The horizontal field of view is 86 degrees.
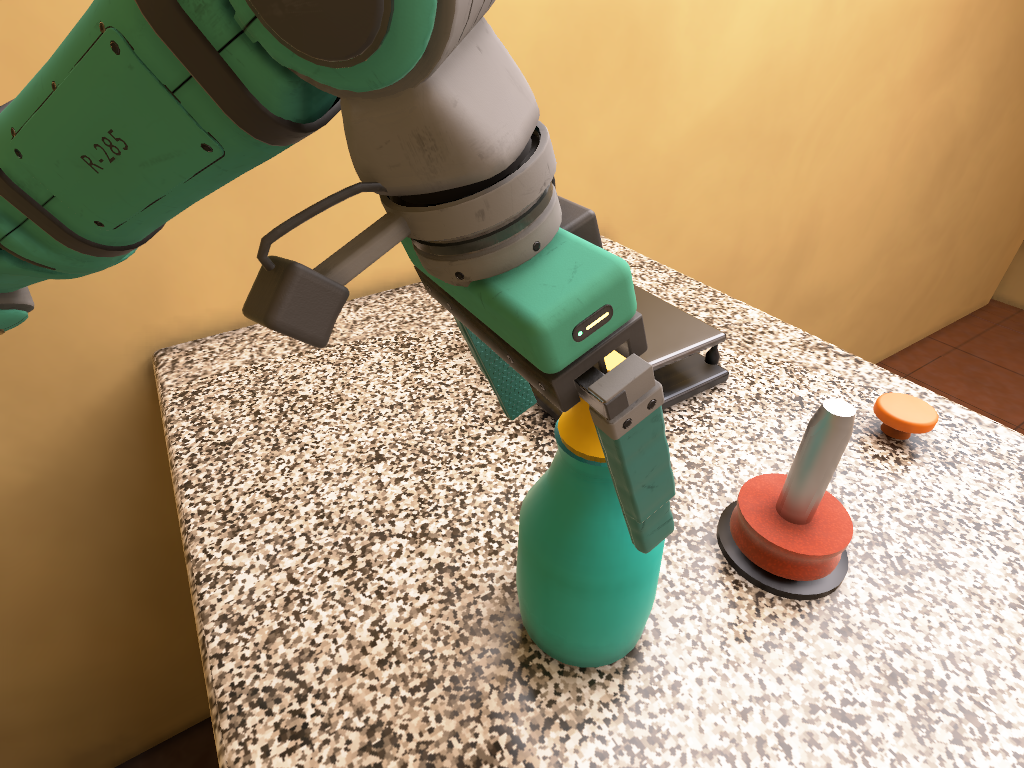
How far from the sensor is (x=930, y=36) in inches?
55.64

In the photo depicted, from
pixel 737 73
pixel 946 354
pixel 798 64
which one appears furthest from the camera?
pixel 946 354

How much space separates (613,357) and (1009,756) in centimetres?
38.5

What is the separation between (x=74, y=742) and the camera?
3.494 ft

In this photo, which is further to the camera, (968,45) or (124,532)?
(968,45)

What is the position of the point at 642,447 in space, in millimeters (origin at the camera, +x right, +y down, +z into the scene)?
(56, 27, 233)

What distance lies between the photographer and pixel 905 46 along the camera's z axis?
137.8 centimetres

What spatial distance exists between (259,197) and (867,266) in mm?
1928

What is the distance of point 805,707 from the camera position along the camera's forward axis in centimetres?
39.1

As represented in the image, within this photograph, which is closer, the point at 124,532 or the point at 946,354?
the point at 124,532

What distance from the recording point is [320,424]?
0.651m

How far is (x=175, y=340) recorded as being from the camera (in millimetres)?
798

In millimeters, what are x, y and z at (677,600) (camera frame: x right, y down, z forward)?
(139, 182, 460)

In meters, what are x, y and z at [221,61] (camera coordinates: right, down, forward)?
(-0.092, -0.102, 0.173)

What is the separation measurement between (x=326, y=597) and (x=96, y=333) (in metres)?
0.550

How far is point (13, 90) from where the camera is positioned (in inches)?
23.07

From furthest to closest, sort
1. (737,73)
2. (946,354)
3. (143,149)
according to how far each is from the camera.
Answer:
(946,354) → (737,73) → (143,149)

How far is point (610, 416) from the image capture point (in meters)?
0.209

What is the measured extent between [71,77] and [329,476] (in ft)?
1.433

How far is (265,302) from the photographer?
0.588 ft

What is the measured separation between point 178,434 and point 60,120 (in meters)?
0.501

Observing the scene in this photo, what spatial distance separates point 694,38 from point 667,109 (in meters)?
0.124
